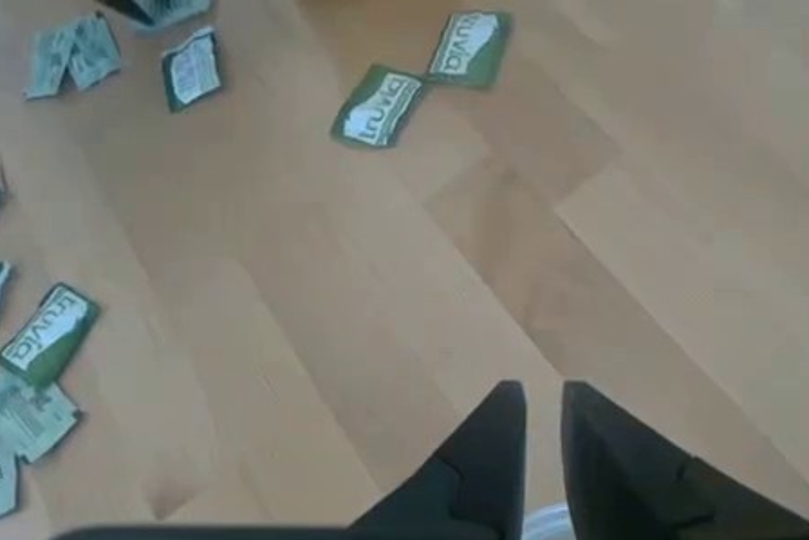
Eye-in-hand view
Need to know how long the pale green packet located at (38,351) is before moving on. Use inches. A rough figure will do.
I'd say 2 in.
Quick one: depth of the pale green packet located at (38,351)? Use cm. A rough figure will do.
Approximately 31 cm.
